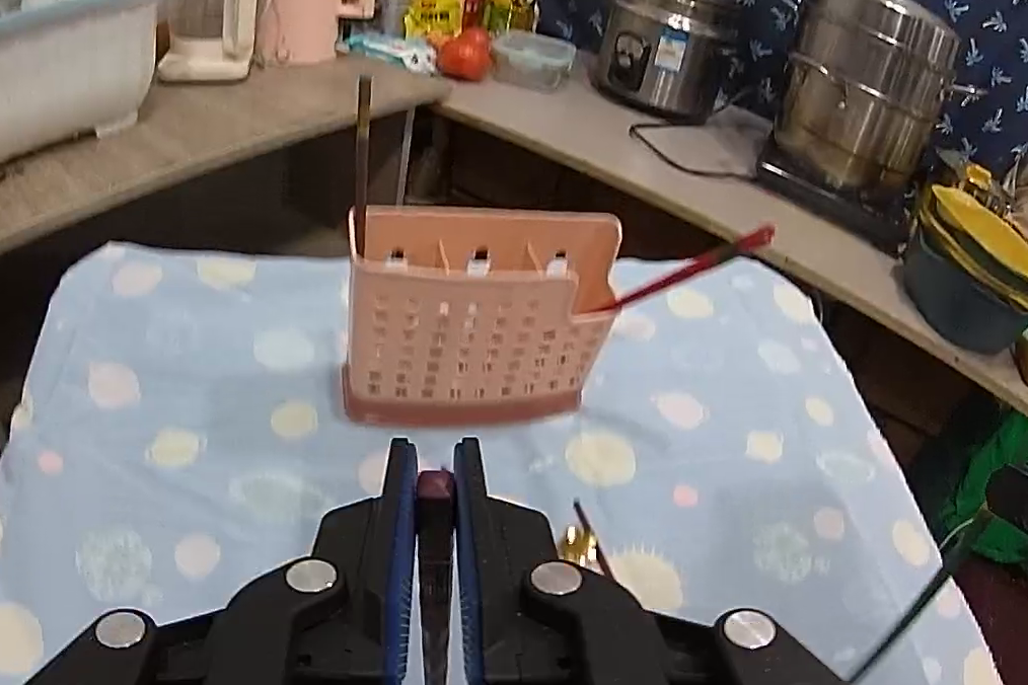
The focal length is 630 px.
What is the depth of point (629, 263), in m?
0.648
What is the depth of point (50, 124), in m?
0.582
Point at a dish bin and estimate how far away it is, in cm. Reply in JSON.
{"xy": [475, 323], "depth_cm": 39.6}
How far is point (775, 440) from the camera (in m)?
0.458
